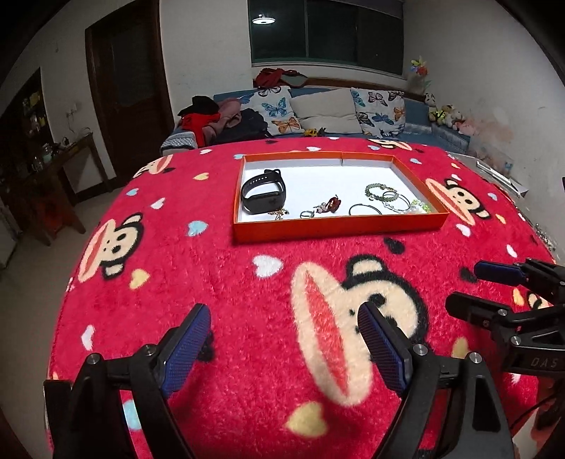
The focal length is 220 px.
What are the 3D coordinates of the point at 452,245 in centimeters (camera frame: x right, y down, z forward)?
(24.6, 0.0, 24.5)

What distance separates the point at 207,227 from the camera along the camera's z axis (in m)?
0.28

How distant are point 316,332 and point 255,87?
209.1 cm

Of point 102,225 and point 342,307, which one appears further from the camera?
point 102,225

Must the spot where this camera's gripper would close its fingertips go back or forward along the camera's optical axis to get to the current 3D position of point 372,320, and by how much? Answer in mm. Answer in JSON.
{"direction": "back", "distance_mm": 35}

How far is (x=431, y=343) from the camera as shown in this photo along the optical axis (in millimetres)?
154

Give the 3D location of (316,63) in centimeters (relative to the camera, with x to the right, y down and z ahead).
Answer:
(37.7, -209.9, 181.5)

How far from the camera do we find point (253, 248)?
24.8 cm

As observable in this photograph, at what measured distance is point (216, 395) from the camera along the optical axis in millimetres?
136

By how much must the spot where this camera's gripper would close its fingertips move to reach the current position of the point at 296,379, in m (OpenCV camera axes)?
(0.011, 0.070, 0.017)

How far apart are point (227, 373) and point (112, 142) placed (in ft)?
8.74

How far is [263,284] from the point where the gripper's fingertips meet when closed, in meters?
0.09

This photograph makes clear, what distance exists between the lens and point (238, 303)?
0.649 ft

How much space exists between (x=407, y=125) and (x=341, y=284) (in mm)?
2322

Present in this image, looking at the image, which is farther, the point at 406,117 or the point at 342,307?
the point at 406,117

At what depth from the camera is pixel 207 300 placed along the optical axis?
0.20 metres

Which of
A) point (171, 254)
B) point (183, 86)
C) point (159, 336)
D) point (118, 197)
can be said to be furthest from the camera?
point (183, 86)

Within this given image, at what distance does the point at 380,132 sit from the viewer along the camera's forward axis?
5.254 feet

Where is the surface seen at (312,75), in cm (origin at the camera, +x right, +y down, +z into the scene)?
(33.0, -192.3, 187.9)

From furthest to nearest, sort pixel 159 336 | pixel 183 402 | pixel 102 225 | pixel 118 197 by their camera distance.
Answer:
1. pixel 118 197
2. pixel 102 225
3. pixel 159 336
4. pixel 183 402

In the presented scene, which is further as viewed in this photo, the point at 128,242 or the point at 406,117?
the point at 406,117

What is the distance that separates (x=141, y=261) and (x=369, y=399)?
292mm

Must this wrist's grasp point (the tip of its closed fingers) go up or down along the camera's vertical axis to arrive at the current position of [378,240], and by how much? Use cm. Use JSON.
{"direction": "up", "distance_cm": 4.2}

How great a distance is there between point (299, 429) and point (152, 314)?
175 mm

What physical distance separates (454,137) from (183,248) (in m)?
2.36

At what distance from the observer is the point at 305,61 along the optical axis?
71.10 inches

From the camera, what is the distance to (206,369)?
0.497ft
